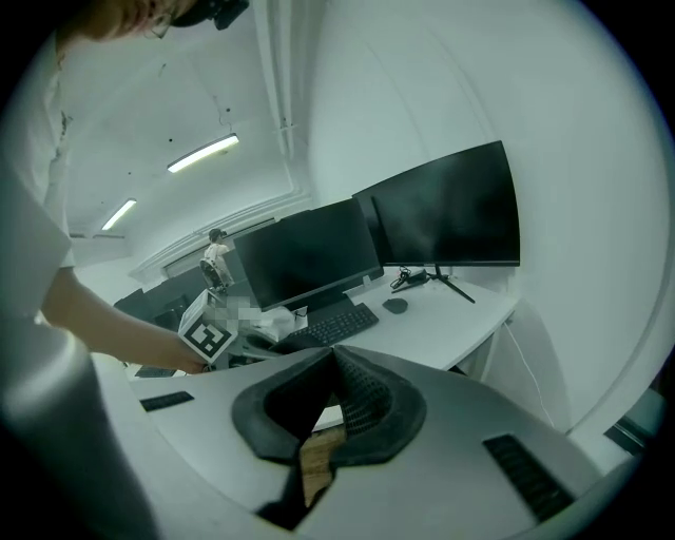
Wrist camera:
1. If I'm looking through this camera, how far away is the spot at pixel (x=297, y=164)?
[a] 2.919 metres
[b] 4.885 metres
a
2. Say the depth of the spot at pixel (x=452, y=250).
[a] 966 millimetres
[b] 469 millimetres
b
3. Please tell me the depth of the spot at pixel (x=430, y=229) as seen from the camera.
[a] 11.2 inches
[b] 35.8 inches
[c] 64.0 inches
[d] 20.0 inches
d
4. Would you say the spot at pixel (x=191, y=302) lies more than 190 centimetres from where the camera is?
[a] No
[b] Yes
a
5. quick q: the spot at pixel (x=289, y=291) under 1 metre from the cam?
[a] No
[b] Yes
b
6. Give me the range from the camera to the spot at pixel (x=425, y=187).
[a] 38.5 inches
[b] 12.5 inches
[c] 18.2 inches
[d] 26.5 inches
c
